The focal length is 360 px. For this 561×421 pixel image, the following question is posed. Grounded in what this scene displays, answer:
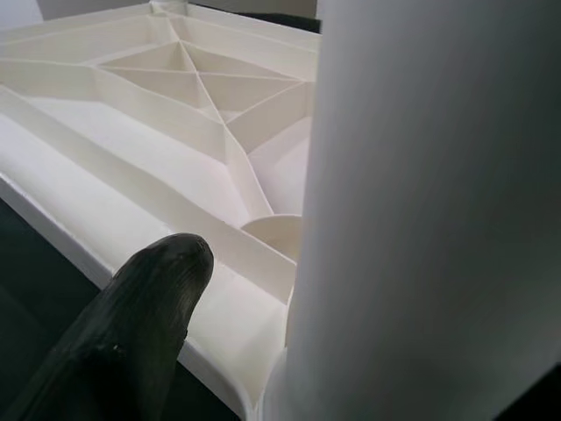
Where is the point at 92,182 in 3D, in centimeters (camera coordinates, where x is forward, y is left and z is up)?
(18.3, 9.7, 1.1)

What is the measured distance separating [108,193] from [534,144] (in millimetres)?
177

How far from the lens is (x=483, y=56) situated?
0.044 m

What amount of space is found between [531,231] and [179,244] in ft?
0.235

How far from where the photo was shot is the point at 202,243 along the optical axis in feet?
0.314

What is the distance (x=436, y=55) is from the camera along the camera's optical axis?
0.154 ft

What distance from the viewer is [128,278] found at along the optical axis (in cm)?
6.9

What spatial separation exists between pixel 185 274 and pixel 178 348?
1.6cm

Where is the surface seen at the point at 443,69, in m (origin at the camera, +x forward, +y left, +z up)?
(0.047, -0.022, 0.018)

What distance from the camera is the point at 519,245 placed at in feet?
0.191

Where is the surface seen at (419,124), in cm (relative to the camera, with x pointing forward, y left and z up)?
(5.1, -2.0, 1.2)

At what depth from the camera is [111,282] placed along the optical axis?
0.070 meters

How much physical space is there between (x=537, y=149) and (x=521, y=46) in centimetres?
1.5

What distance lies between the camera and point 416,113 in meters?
0.051

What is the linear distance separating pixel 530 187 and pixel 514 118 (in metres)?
0.012

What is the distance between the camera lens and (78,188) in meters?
0.178

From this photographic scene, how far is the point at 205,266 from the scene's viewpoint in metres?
0.090
